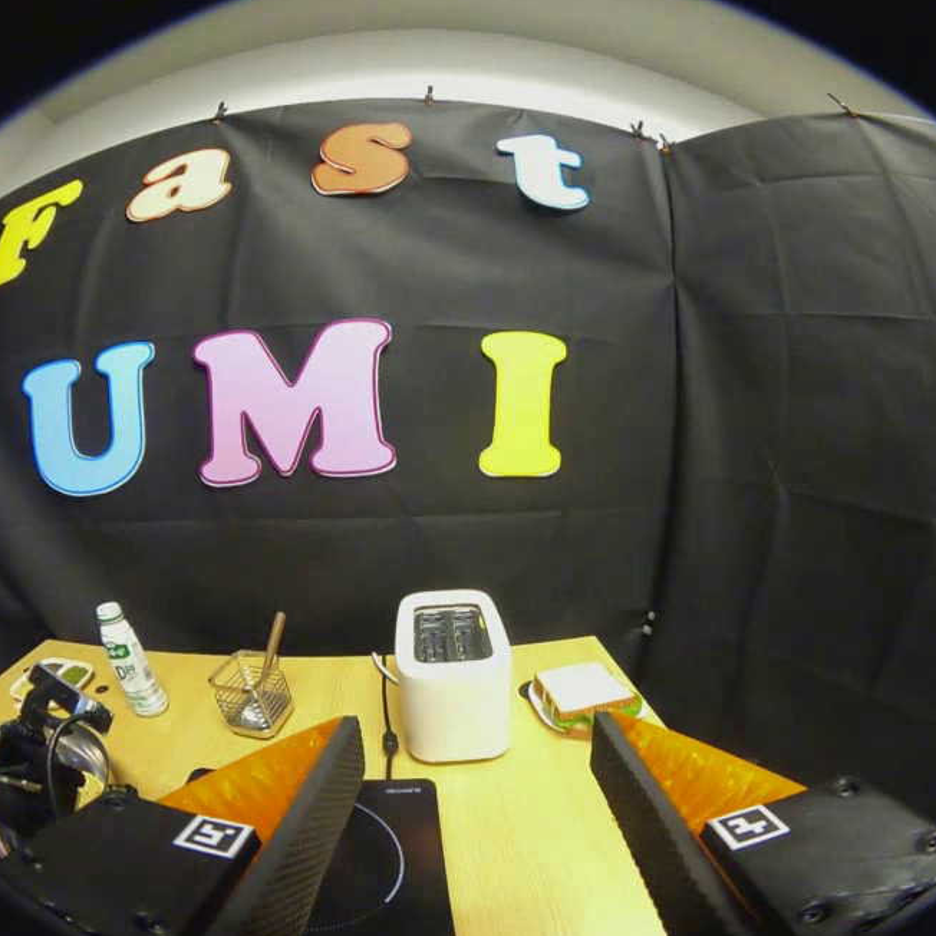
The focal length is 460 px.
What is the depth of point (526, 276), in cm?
80.4
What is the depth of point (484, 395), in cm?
84.0
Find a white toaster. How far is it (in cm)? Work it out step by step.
Location: (452, 655)
Edges: (400, 680), (512, 670)
Size in the image = √((512 - 400)² + (680 - 670)²) = 112 px
Physical size ≈ 11.4 cm
Distance = focal length · physical size / size in the image = 460 · 11.4 / 112 = 46.8 cm
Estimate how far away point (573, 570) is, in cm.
95.3
